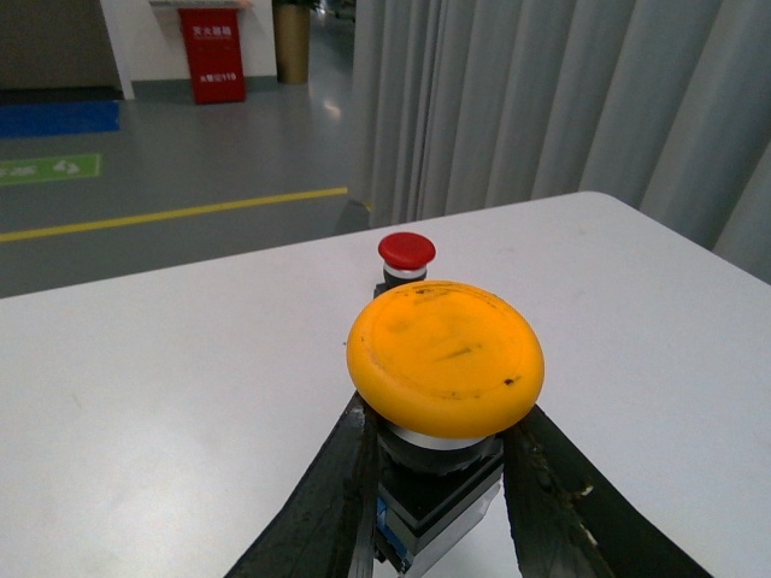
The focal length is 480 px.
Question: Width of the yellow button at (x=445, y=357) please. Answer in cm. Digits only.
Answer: 3.6

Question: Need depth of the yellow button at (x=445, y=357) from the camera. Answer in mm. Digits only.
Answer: 84

